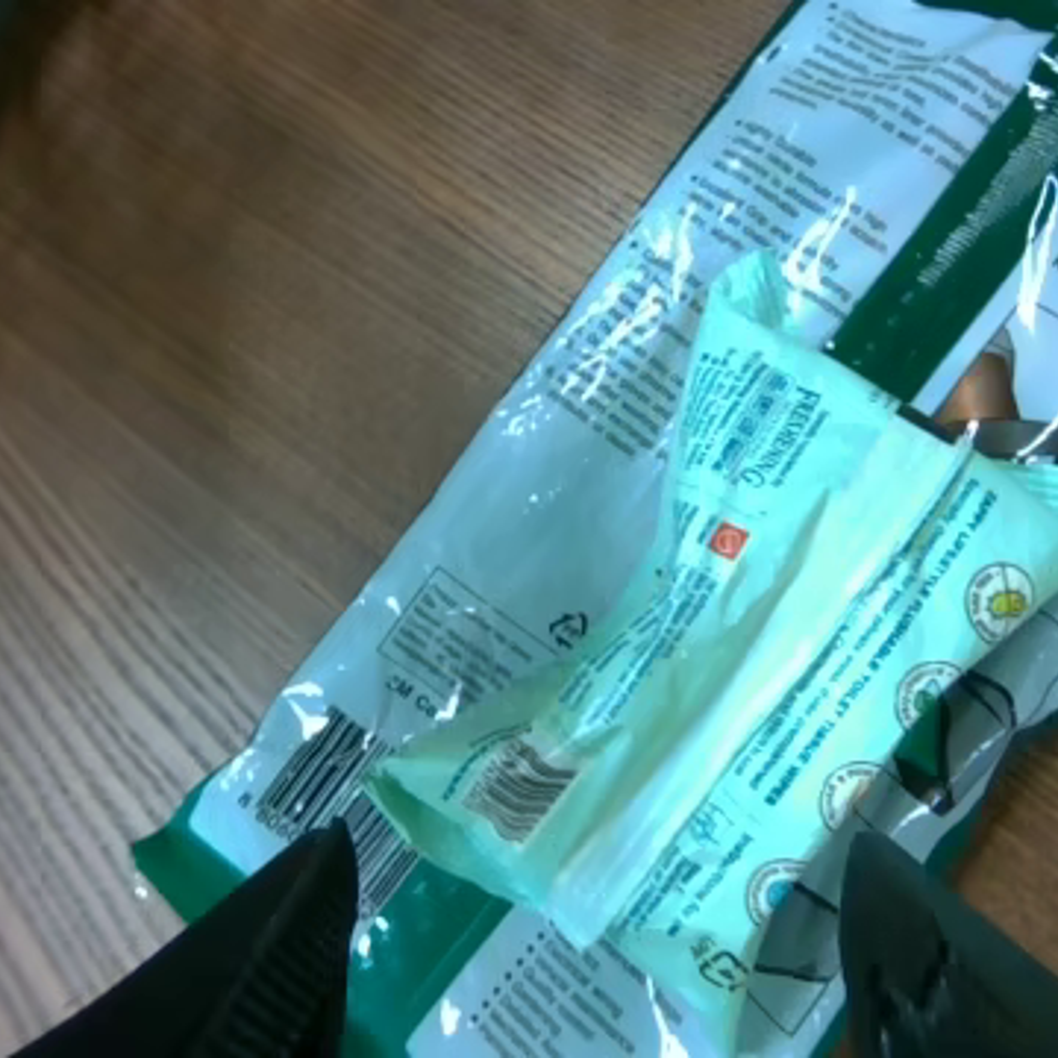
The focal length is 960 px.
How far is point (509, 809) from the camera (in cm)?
16.5
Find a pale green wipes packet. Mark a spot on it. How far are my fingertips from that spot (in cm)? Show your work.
Where the fingertips would meet: pixel (594, 876), depth ~ 9.5 cm
Pale green wipes packet: pixel (621, 794), depth ~ 15.7 cm
Forward = object depth - fingertip depth = 15.7 - 9.5 = 6.2 cm
Right of the fingertips ~ 0.4 cm
Down from the fingertips ~ 0.9 cm
Total distance = sqrt(forward**2 + right**2 + down**2) = sqrt(6.2**2 + 0.4**2 + 0.9**2) = 6.3 cm
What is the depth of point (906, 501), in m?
0.15
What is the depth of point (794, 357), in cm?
16.1
